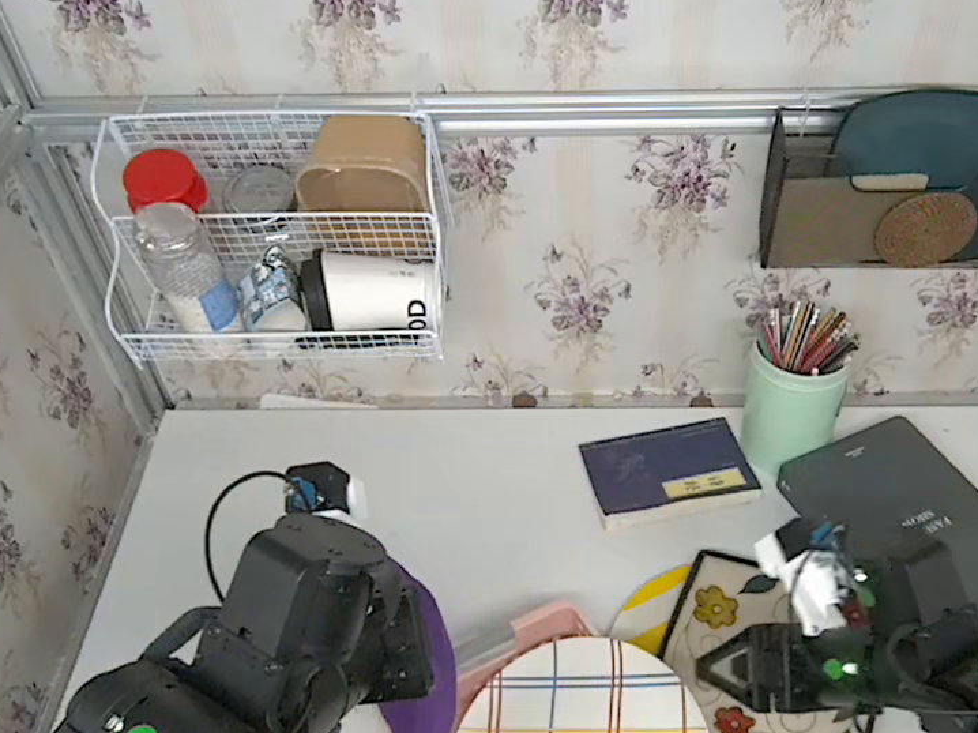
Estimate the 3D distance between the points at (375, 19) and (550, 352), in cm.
42.5
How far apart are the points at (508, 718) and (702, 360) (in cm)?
53.0
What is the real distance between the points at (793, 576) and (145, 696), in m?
0.482
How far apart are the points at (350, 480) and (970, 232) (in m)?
0.698
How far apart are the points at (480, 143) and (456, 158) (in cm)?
3.1
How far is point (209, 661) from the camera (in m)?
0.478
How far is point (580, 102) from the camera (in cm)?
98.5
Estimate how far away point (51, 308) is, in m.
1.061
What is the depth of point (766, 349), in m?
1.083
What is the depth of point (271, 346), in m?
0.996
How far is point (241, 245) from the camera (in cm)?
96.1
